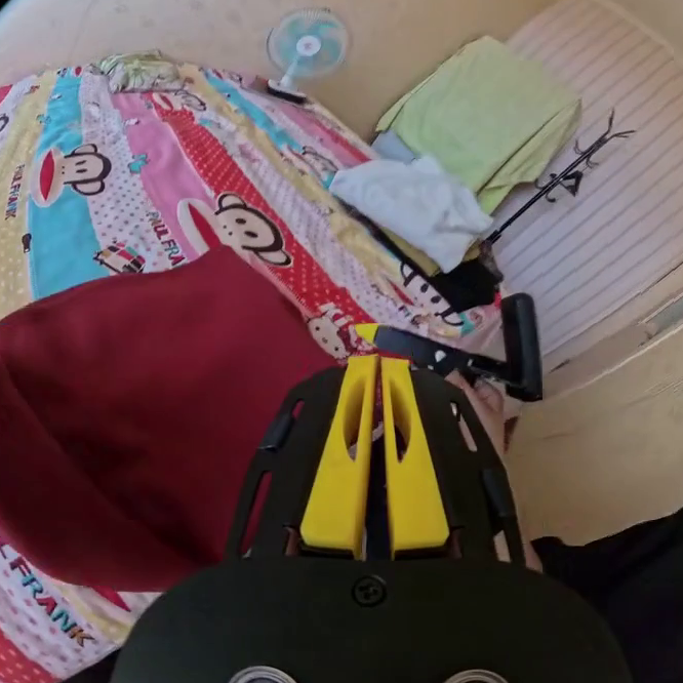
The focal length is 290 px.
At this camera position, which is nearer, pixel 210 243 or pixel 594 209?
pixel 210 243

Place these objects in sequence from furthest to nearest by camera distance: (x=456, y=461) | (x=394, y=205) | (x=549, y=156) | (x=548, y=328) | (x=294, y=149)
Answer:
(x=548, y=328), (x=549, y=156), (x=294, y=149), (x=394, y=205), (x=456, y=461)

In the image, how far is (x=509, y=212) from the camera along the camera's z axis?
6.076 feet

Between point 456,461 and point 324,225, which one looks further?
point 324,225

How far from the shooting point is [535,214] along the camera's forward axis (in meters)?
1.764

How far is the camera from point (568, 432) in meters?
1.007

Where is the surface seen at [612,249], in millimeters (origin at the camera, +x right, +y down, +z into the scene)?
(1998, -759, 1494)

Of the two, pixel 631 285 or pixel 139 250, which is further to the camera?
pixel 631 285

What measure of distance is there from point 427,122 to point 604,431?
2170 mm

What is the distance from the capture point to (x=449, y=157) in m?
1.679

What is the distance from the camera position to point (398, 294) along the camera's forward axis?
1.980 ft

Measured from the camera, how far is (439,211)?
607 millimetres

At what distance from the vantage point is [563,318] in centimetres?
194.3

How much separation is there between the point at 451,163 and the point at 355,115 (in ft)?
2.525

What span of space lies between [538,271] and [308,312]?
7.515ft

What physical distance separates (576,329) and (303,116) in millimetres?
2446

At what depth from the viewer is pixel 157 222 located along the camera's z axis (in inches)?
15.73

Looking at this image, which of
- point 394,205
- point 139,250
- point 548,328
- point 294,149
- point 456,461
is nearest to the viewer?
point 456,461

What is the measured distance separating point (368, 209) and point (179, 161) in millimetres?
433

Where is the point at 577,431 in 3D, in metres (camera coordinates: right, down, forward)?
(1.038, 0.384, 0.955)

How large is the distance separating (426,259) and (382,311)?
0.212m

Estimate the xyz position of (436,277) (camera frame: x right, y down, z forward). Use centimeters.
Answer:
(22.0, -15.4, 65.0)

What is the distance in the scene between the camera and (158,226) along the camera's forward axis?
0.396 meters
